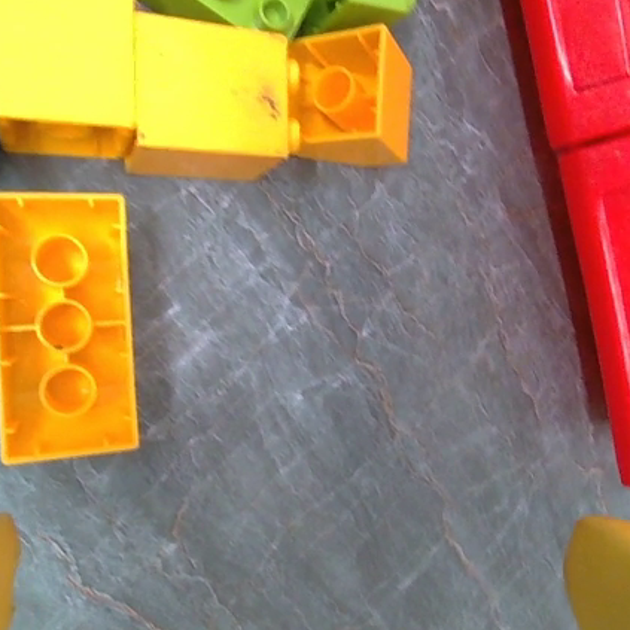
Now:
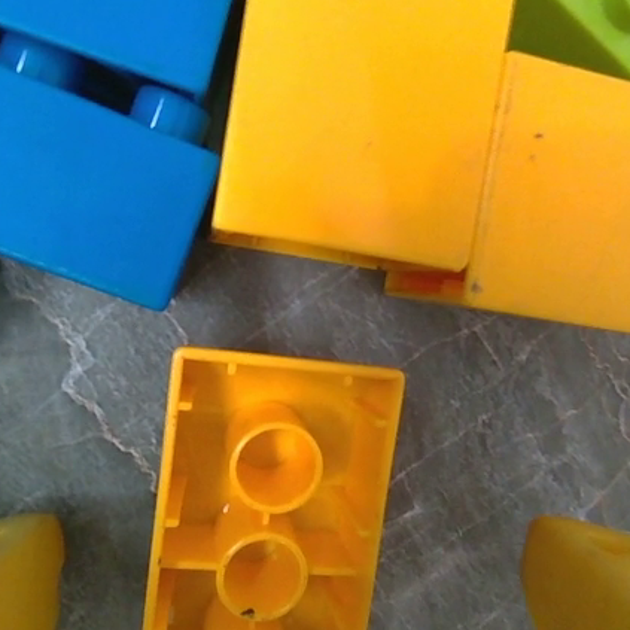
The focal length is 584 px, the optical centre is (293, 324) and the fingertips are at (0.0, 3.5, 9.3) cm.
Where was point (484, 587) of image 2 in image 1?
[232, 353]
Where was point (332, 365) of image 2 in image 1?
[81, 194]
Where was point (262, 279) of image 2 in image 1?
[45, 172]
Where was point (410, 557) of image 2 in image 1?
[178, 339]
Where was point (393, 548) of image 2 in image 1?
[166, 333]
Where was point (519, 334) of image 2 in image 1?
[219, 190]
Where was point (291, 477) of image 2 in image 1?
[75, 272]
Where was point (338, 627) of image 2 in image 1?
[116, 351]
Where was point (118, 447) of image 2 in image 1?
out of view
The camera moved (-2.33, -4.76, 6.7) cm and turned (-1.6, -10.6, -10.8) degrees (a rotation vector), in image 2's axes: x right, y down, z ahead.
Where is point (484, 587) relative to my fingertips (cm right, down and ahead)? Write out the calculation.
Match in image 1: (232, 353)
Lens distortion: small
Corrected for the turn = (232, 353) rotated by (1.6, 10.6, 10.8) degrees = (337, 335)
Shift in y = 335 − 587 = -252 px
Pixels from centre = 335 − 324 = 11 px
Depth = (focal length × move down − pixels from centre × move ahead) / shift = (584 × (-4.76) − 11 × 6.7) / (-252) = (-2779.84 − 73.7) / (-252) = -2853.54 / (-252) = 11.3 cm
Right of the camera = (x − centre x) × depth / focal length = (484 − 293) × 11.3 / 584 = 3.7 cm
Down from the camera = (y − centre y) × depth / focal length = (587 − 324) × 11.3 / 584 = 5.1 cm
From the fingertips = (right, down, depth) − fingertips = (3.7, 5.1, 11.3) − (0.0, 3.5, 9.3) = (3.7, 1.6, 2.0) cm
Between the fingers? no
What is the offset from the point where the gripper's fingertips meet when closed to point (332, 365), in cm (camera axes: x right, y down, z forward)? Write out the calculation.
Match in image 1: (81, 194)
Lens distortion: small
Corrected for the turn = (81, 194) rotated by (1.6, 10.6, 10.8) degrees = (223, 157)
Shift in y = 157 − 365 = -208 px
Pixels from centre = 157 − 324 = -167 px
Depth = (focal length × move down − pixels from centre × move ahead) / shift = (584 × (-4.76) − (-167) × 6.7) / (-208) = (-2779.84 − (-1118.9)) / (-208) = -1660.94 / (-208) = 8.0 cm
Right of the camera = (x − centre x) × depth / focal length = (332 − 293) × 8.0 / 584 = 0.5 cm
Down from the camera = (y − centre y) × depth / focal length = (365 − 324) × 8.0 / 584 = 0.6 cm
From the fingertips = (right, down, depth) − fingertips = (0.5, 0.6, 8.0) − (0.0, 3.5, 9.3) = (0.5, -2.9, -1.3) cm
Between the fingers? no
